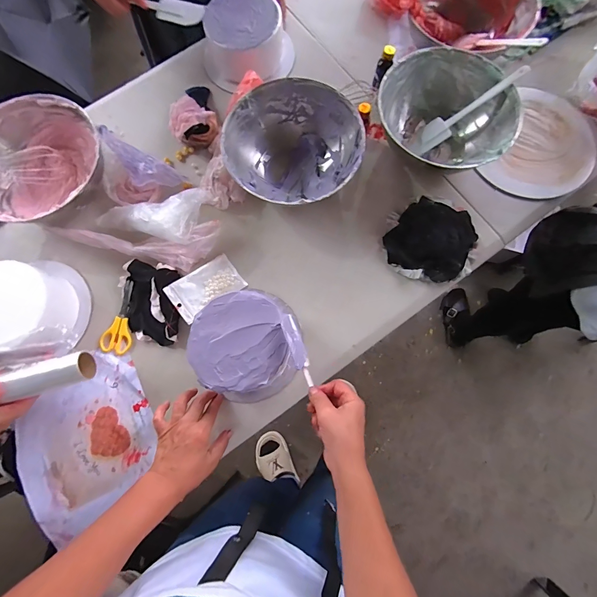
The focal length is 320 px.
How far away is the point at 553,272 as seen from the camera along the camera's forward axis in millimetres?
793

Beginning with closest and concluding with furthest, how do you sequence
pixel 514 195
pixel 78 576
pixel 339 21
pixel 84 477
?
pixel 78 576 < pixel 84 477 < pixel 514 195 < pixel 339 21

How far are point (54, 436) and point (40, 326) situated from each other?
0.187m

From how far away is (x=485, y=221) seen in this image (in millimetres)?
614

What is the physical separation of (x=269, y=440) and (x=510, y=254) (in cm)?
125.2

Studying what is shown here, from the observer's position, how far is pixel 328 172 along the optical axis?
0.635 metres

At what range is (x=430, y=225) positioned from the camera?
602 mm

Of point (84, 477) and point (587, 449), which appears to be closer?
point (84, 477)

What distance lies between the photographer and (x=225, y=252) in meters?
0.618

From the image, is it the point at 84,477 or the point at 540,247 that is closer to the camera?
the point at 84,477

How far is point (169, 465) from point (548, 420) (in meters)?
1.418

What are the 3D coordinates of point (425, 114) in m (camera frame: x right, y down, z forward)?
(0.264, -0.384, 0.668)

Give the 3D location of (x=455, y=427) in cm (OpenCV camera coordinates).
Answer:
(62.3, 51.2, 127.0)

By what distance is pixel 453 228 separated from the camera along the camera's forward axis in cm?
60.7

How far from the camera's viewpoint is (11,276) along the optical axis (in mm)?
533

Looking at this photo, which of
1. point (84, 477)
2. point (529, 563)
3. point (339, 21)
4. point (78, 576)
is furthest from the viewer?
point (529, 563)

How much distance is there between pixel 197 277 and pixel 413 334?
103.2 centimetres

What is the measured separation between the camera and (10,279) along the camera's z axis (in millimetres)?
533

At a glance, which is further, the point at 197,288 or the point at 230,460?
the point at 230,460

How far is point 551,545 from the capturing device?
3.892 feet

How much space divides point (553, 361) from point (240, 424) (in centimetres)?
140.5

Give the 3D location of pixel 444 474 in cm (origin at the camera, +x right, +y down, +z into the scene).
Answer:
(57.9, 69.4, 126.5)

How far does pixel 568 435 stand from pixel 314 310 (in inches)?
50.20
